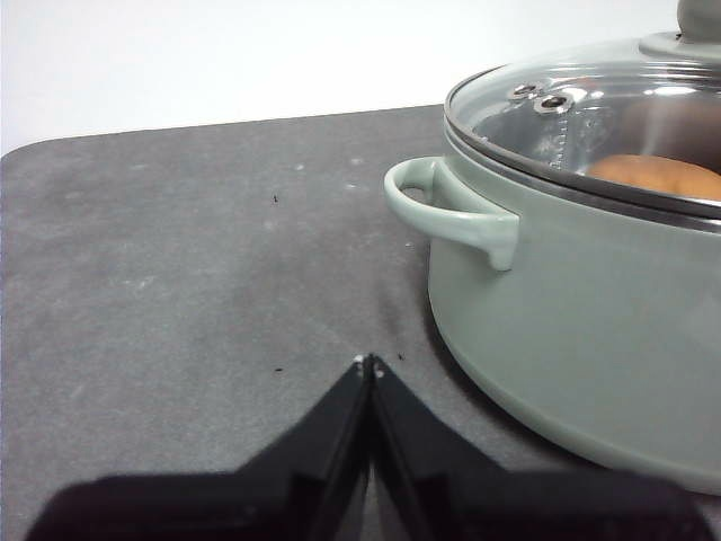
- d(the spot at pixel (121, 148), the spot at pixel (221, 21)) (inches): 8.3
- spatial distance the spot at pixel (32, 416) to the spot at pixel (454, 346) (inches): 9.3
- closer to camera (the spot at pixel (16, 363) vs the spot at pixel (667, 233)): spot at pixel (667, 233)
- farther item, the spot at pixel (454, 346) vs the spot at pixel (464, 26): spot at pixel (464, 26)
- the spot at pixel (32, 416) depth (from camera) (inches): 11.2
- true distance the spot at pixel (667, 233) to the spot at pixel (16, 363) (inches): 14.2
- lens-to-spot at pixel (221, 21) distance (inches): 26.4
